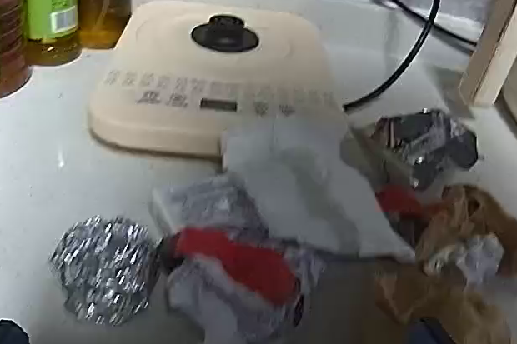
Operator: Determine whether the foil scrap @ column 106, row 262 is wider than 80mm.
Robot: No.
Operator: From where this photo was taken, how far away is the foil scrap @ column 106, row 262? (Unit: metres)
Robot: 0.213
